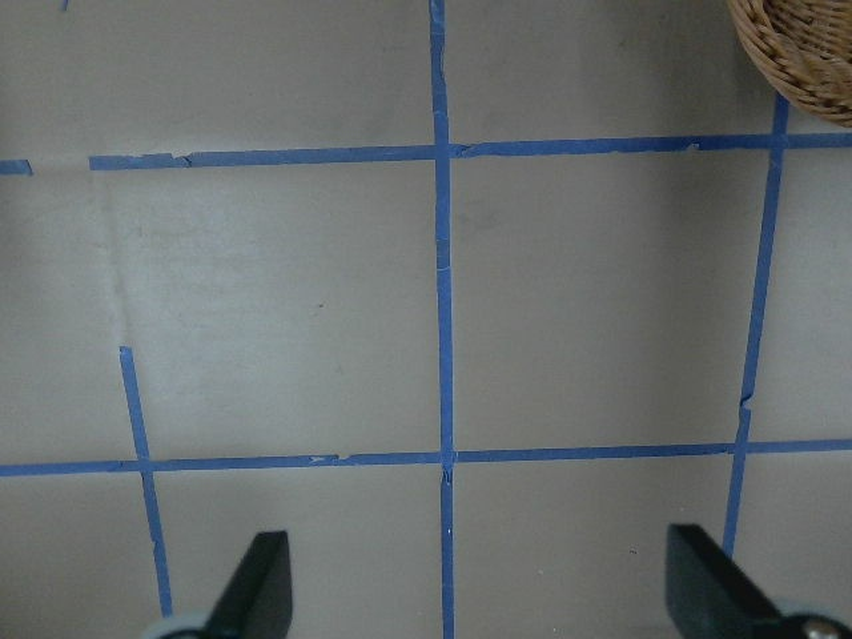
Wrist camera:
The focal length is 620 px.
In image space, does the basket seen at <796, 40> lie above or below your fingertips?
Above
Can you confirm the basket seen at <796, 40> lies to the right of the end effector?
Yes
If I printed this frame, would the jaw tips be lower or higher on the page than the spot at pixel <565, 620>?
Higher
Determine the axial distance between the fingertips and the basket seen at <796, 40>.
26.6 cm
